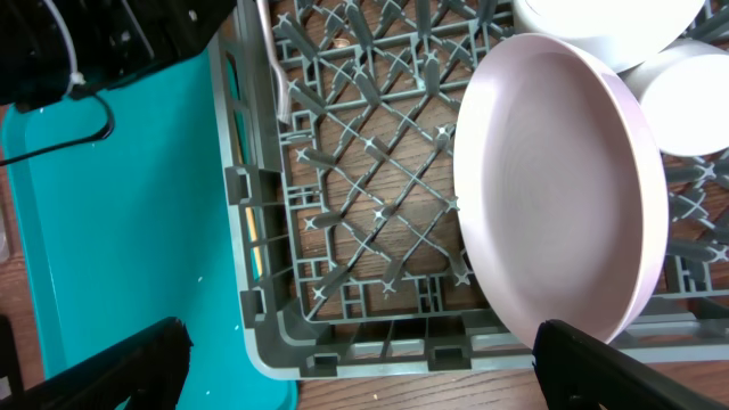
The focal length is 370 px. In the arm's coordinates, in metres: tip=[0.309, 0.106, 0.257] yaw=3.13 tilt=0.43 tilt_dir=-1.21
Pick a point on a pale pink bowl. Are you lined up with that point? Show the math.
Pale pink bowl: pixel (558, 169)
Spot straight below the gripper: (408, 233)
Offset right in the picture ≈ 0.092 m
Offset up in the picture ≈ 0.053 m
Picture right, in the arm's axes = (cos(yaw), sin(yaw)) = (cos(3.13), sin(3.13)) = (-1.000, 0.012)
Picture up, in the arm's axes = (-sin(yaw), cos(yaw)) = (-0.012, -1.000)
Move = offset right · picture right + offset up · picture up = 0.092 · (-1.000, 0.012) + 0.053 · (-0.012, -1.000) = (-0.093, -0.052) m
Target = tip + move = (0.309, 0.106) + (-0.093, -0.052) = (0.216, 0.054) m
Length of the move = √((-0.093)² + (-0.052)²) = 0.107 m
Lined up (within 0.02 m)? 0.107 ≥ 0.02, so no
